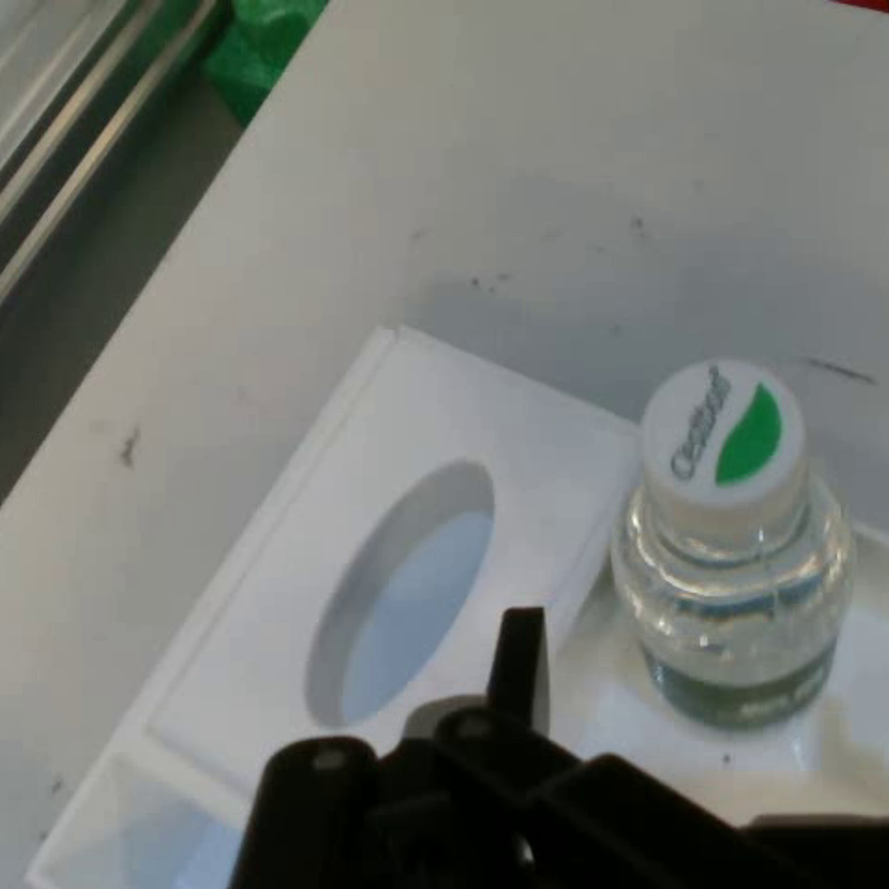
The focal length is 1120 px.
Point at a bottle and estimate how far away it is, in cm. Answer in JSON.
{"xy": [734, 556], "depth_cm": 23.4}
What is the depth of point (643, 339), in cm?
44.7
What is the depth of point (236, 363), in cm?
47.9
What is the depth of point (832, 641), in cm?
29.2
